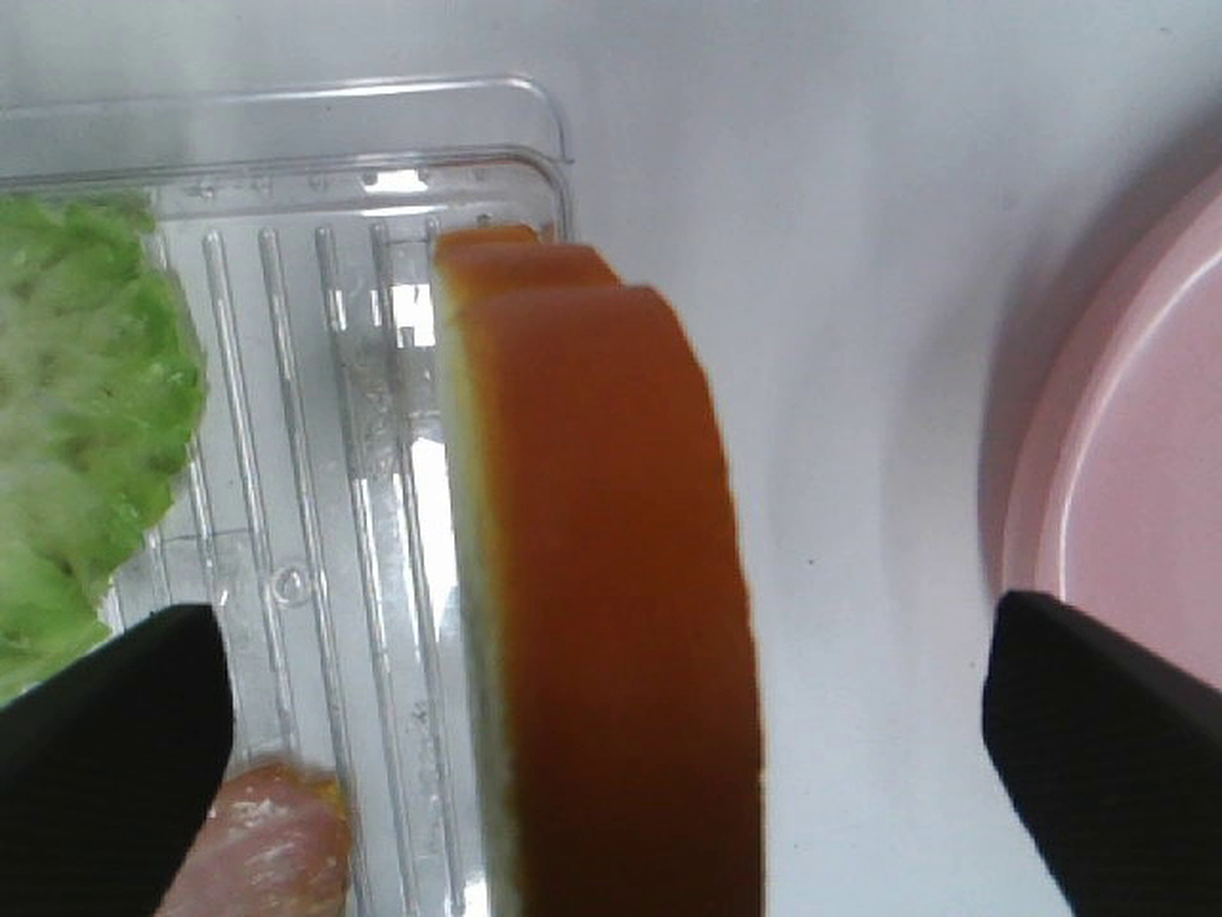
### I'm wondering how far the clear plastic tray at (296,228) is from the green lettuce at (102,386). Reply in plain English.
Straight-line distance, the green lettuce at (102,386) to the clear plastic tray at (296,228): 1.9 inches.

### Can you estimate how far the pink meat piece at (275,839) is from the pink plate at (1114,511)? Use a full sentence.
The segment joining the pink plate at (1114,511) and the pink meat piece at (275,839) has a length of 7.9 inches.

